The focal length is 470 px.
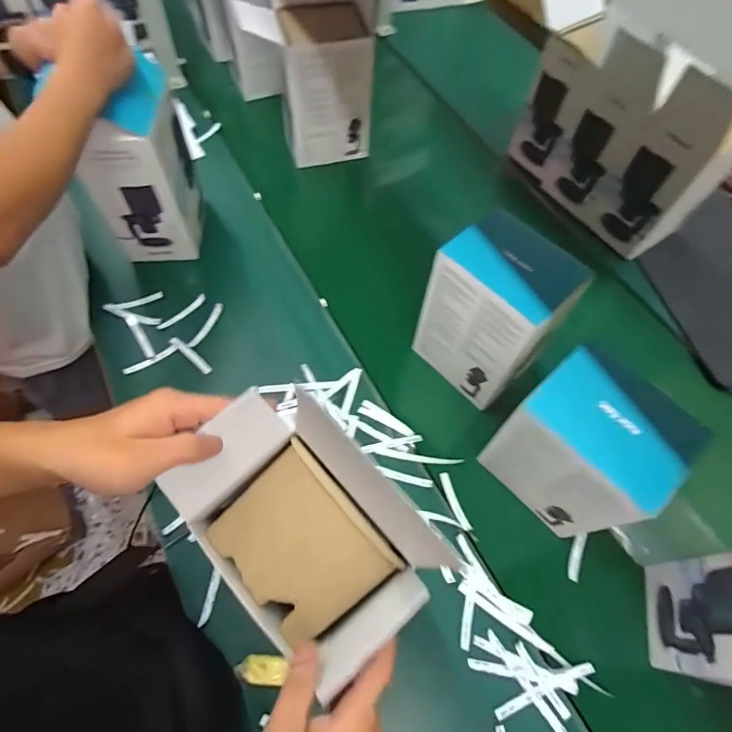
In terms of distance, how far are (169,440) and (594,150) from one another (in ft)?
2.786

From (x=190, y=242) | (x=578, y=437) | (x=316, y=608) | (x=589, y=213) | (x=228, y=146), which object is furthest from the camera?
(x=228, y=146)

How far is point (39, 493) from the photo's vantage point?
1239 mm

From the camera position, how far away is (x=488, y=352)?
61.1 centimetres

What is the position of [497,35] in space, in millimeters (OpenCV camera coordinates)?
(365, -920, 1297)

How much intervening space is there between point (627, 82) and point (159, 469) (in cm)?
83.2

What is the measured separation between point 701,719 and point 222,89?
4.922 ft

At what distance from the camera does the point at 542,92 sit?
852 millimetres

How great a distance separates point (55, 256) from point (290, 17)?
0.592m

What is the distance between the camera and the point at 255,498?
0.401 meters

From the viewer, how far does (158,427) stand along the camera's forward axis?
31.2cm

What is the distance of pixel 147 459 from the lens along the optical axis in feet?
1.003

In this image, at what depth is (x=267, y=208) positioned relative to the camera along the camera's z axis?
1.046 m

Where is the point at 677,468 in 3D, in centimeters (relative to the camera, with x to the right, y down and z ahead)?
(28.4, 9.3, 42.5)

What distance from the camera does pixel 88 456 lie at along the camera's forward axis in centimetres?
29.6

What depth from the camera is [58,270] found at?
618mm

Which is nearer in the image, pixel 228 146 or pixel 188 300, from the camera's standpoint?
pixel 188 300

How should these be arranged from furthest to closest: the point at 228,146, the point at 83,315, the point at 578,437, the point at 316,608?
the point at 228,146, the point at 83,315, the point at 578,437, the point at 316,608

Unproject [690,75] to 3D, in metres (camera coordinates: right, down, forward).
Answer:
(0.451, -0.404, 0.648)

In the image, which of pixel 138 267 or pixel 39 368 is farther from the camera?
pixel 138 267

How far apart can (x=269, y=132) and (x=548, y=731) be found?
3.678 ft

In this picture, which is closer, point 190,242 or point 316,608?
point 316,608

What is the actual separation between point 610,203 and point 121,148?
796 millimetres
